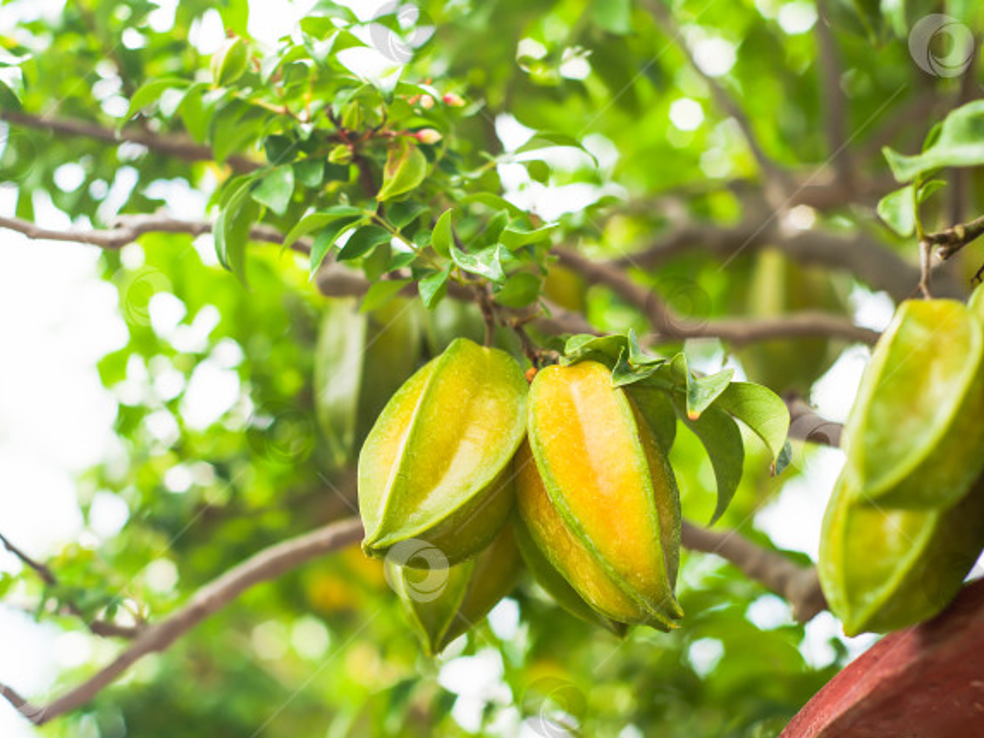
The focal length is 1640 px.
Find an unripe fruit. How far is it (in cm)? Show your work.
Position in the image: (601, 496)
Edge pixels: (556, 369), (649, 623)
Size in the image = √((649 − 556)² + (623 − 369)²) = 270 px
Physical size ≈ 10.0 cm
Depth = focal length × physical size / size in the image = 1640 × 10.0 / 270 = 60.7 cm
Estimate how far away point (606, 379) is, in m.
0.629
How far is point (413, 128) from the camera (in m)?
0.744
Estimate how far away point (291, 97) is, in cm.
74.9
